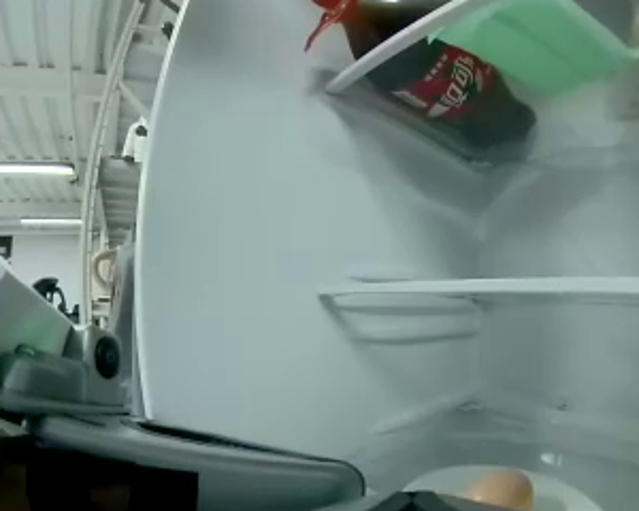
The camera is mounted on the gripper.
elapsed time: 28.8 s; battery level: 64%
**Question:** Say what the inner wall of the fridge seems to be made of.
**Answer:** Smooth white plastic

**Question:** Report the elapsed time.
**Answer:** 28.8 s

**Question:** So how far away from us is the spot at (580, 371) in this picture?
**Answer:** ~29.7 cm.

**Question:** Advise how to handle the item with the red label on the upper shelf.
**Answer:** Grip it firmly around its body and lift it clear of the shelf edge before pulling it out.

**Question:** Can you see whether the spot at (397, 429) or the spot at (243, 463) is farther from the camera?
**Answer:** The spot at (397, 429).

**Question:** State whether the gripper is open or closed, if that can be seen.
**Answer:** Can't tell from this view

